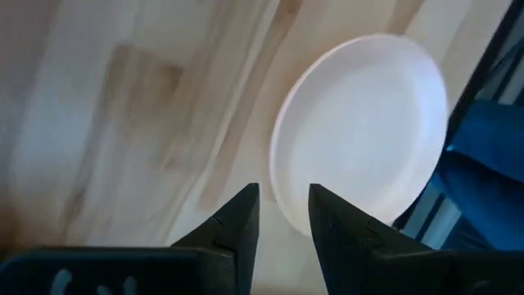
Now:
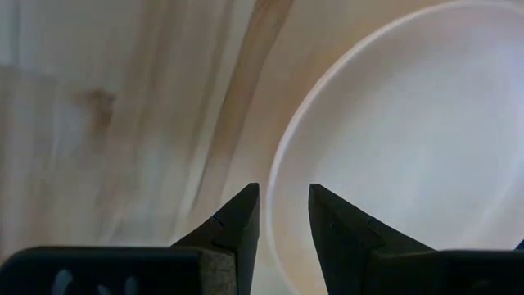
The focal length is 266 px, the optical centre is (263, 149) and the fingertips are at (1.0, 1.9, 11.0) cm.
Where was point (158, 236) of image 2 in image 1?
[195, 171]
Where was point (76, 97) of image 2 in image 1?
[160, 69]
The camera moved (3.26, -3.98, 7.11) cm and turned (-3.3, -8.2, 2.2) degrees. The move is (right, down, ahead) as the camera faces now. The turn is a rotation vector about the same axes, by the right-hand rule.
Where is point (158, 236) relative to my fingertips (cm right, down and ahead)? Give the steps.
Match in image 1: (195, 171)
Lens distortion: small
Without the rotation = (195, 171) rotated by (3.3, 8.2, -2.2) degrees = (235, 157)
Parallax in y = 157 - 236 = -79 px
Pixels from centre = 157 - 149 = 8 px
Depth = (focal length * move down - pixels from centre * move ahead) / parallax = (266 * (-3.98) - 8 * 7.11) / (-79) = (-1058.68 - 56.88) / (-79) = -1115.56 / (-79) = 14.1 cm
Right of the camera = (x - centre x) * depth / focal length = (158 - 263) * 14.1 / 266 = -5.6 cm
Down from the camera = (y - centre y) * depth / focal length = (236 - 149) * 14.1 / 266 = 4.6 cm
From the fingertips = (right, down, depth) - fingertips = (-5.6, 4.6, 14.1) - (1.0, 1.9, 11.0) = (-6.6, 2.7, 3.1) cm
Between the fingers? no
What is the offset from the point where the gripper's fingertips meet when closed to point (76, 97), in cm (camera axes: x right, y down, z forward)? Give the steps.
Match in image 1: (160, 69)
Lens distortion: small
Without the rotation = (160, 69) rotated by (3.3, 8.2, -2.2) degrees = (197, 59)
Parallax in x = 197 - 76 = 121 px
Pixels from centre = 197 - 263 = -66 px
Depth = (focal length * move right - pixels from centre * move ahead) / parallax = (266 * 3.26 - (-66) * 7.11) / 121 = (867.16 - (-469.26)) / 121 = 1336.42 / 121 = 11.0 cm
Right of the camera = (x - centre x) * depth / focal length = (76 - 263) * 11.0 / 266 = -7.7 cm
Down from the camera = (y - centre y) * depth / focal length = (97 - 149) * 11.0 / 266 = -2.2 cm
From the fingertips = (right, down, depth) - fingertips = (-7.7, -2.2, 11.0) - (1.0, 1.9, 11.0) = (-8.7, -4.1, 0.0) cm
Between the fingers? no
